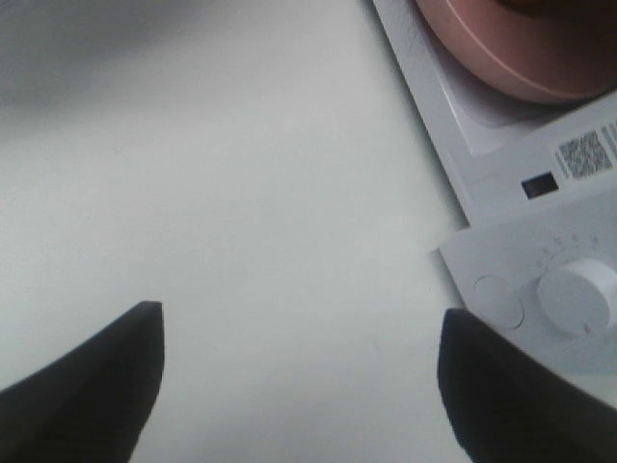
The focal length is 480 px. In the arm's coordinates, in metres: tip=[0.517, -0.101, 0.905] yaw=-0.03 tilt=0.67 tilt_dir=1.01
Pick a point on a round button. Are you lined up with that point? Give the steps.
Round button: pixel (576, 291)
Where the gripper would land if lowered vertically: (193, 323)
Error right in the picture ≈ 0.160 m
Error up in the picture ≈ 0.017 m
Picture right, in the arm's axes = (cos(yaw), sin(yaw)) = (cos(-0.03), sin(-0.03)) = (1.000, -0.030)
Picture up, in the arm's axes = (-sin(yaw), cos(yaw)) = (0.030, 1.000)
Move = error right · picture right + error up · picture up = 0.160 · (1.000, -0.030) + 0.017 · (0.030, 1.000) = (0.161, 0.012) m
Goal = tip + move = (0.517, -0.101) + (0.161, 0.012) = (0.678, -0.089) m
Length of the move = √(0.161² + 0.012²) = 0.161 m
Lined up (within 0.02 m)? 0.161 ≥ 0.02, so no
